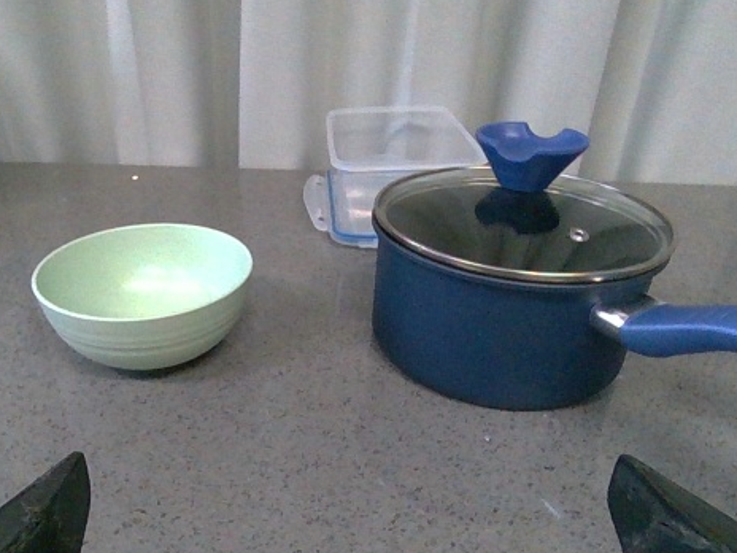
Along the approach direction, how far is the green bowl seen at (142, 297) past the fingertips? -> In the pointing direction, the distance still to close between the jaws and the green bowl seen at (142, 297) is 31.5 centimetres.
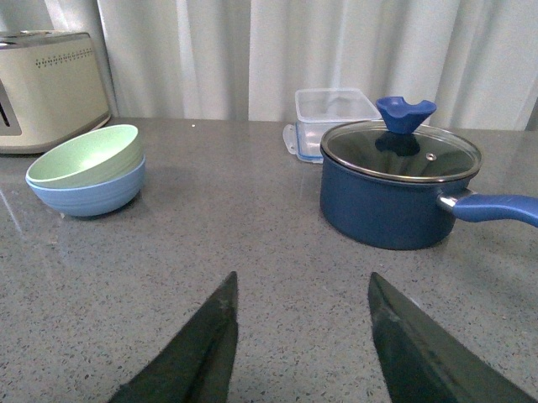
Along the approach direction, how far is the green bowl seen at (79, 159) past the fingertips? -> In the pointing direction, the distance still to close between the jaws and the green bowl seen at (79, 159) is 34.4 centimetres.
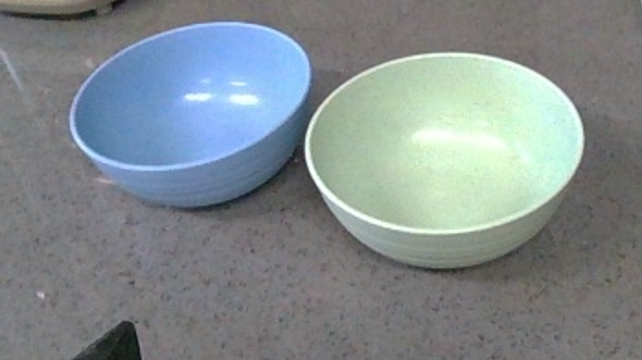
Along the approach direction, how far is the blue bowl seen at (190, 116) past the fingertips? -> In the pointing direction, the distance still to close between the jaws and the blue bowl seen at (190, 116) is 32.8 centimetres.
